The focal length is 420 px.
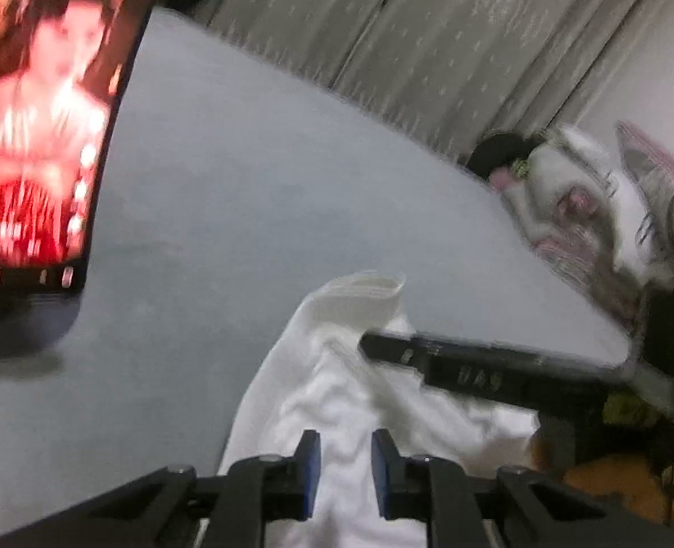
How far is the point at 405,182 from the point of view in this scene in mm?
777

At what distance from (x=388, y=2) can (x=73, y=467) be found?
2457 mm

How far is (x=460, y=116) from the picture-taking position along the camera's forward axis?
7.319ft

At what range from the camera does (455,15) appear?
1.960 meters

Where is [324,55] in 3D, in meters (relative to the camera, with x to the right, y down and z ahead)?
(-0.075, -1.236, 2.139)

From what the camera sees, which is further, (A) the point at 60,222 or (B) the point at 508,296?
(B) the point at 508,296

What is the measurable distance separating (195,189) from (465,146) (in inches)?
88.89

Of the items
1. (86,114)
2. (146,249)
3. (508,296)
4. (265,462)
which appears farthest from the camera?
(508,296)

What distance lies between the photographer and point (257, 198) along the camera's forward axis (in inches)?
15.26

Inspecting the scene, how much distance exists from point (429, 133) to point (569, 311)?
1795 millimetres

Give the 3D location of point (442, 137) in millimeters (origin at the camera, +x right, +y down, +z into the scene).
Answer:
(598, -806, 2295)

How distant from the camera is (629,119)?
1.790m

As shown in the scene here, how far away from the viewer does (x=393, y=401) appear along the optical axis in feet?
0.759

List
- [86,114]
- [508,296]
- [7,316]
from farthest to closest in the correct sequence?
[508,296] > [7,316] > [86,114]

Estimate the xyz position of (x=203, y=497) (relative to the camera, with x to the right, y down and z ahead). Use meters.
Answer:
(-0.030, 0.048, 0.079)

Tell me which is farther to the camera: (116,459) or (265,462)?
(116,459)

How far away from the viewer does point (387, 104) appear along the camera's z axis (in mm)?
2241

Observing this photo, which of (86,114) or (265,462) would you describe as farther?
(86,114)

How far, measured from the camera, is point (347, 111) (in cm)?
119.6

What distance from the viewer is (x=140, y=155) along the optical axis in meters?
0.341

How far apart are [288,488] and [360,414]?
0.132 m

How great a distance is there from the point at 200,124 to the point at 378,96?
1.969 meters

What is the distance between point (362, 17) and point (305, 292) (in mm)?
2255
